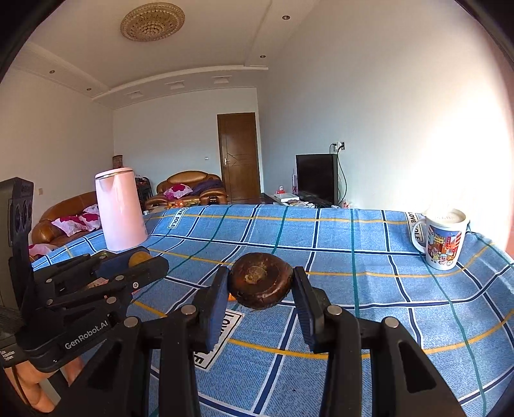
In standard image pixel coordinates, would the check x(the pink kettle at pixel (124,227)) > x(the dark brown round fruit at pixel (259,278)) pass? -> no
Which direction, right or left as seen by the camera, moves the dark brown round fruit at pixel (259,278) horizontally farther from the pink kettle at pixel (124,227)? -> right
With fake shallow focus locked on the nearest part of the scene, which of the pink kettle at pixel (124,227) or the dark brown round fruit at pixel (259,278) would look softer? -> the pink kettle
